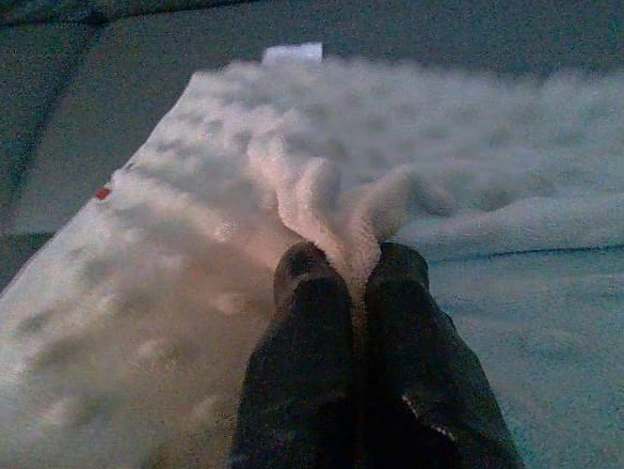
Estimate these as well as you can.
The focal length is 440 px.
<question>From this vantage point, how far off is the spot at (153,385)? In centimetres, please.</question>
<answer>Roughly 8.4 cm from the viewpoint.</answer>
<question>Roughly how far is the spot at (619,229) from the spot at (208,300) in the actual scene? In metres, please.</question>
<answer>Approximately 0.101 m.</answer>
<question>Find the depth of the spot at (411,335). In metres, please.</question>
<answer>Depth: 0.063 m.</answer>
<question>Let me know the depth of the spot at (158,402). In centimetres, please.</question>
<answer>That's 8.2 cm.</answer>
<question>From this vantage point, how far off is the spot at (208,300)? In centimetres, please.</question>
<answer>10.2 cm, roughly.</answer>
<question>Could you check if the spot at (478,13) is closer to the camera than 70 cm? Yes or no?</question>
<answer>Yes</answer>
